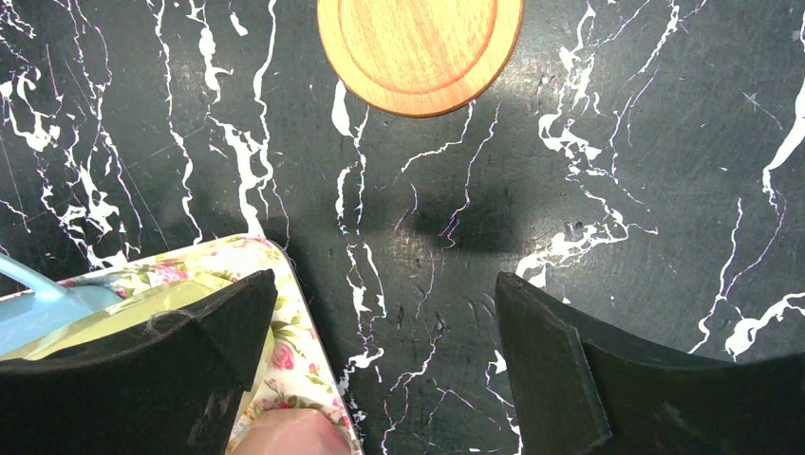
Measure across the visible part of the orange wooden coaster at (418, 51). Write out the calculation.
True size ≈ 8.0 cm
Edge pixels: (328, 58), (507, 58)
Apparent size = 507 - 328 = 179 px
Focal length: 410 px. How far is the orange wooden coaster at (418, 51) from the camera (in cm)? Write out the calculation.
Depth = focal length × true size / apparent size = 410 × 8.0 / 179 = 18.3 cm
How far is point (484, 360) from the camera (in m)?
0.23
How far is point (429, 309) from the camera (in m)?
0.22
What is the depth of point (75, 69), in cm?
21.9
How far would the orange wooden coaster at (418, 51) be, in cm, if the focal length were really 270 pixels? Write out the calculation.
Depth = focal length × true size / apparent size = 270 × 8.0 / 179 = 12.1 cm
